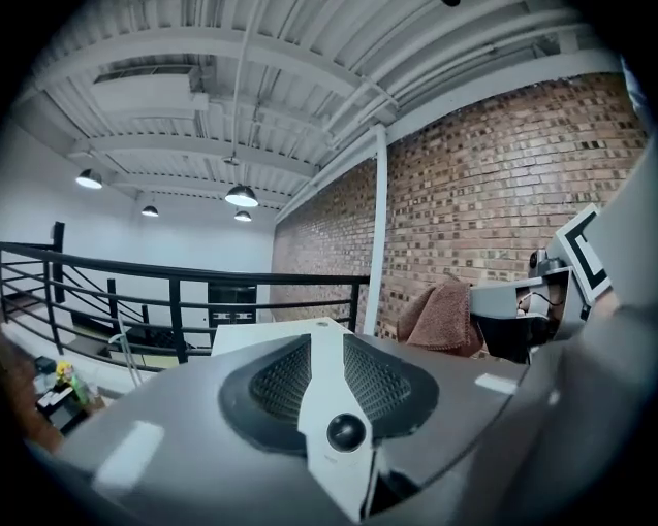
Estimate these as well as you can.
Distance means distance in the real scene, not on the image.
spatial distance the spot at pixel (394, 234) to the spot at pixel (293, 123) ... 6.7 feet.
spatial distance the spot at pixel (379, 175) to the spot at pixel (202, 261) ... 18.1 feet.
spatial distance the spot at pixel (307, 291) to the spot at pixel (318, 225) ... 4.0 feet.
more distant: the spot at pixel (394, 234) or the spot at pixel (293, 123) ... The spot at pixel (293, 123).
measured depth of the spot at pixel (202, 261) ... 14.0 feet.
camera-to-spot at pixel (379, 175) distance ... 4.1 feet.
